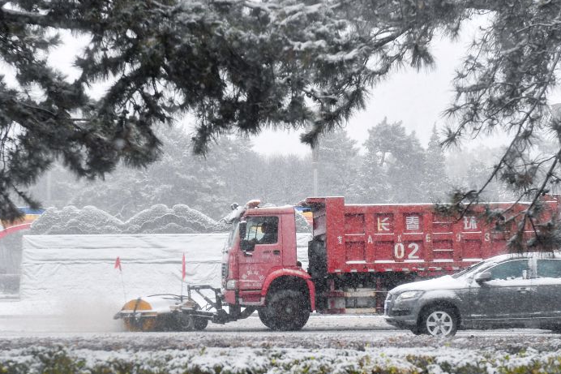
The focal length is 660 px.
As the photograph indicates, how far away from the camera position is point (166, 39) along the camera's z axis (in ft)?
19.1

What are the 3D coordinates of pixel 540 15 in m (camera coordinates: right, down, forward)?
(2.70, -1.78, 7.02)

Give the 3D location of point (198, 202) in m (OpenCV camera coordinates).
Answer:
(-4.47, 0.84, 35.70)

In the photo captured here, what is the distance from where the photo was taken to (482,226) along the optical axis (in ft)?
21.3

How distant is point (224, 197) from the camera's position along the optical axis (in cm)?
3840

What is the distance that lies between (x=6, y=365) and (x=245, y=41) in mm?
3210

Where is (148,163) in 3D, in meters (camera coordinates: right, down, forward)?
(-1.31, -0.23, 6.52)

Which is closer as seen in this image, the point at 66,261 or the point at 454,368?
the point at 454,368

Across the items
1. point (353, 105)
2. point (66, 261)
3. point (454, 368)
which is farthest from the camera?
point (66, 261)

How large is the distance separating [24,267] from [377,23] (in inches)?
790

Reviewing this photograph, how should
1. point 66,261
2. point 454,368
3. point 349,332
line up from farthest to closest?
point 66,261
point 349,332
point 454,368

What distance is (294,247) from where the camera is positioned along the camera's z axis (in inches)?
546

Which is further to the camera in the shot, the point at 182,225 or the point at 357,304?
the point at 182,225

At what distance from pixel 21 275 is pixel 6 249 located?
2465 centimetres

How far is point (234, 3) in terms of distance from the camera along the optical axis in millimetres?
6034

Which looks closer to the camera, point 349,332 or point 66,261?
point 349,332

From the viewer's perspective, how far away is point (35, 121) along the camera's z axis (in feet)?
21.1

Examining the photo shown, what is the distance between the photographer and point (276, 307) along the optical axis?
13644 mm

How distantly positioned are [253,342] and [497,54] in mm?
4367

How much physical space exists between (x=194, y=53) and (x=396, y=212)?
945 centimetres

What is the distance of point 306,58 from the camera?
216 inches

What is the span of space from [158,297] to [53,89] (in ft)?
29.8

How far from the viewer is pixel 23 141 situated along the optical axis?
7098 millimetres
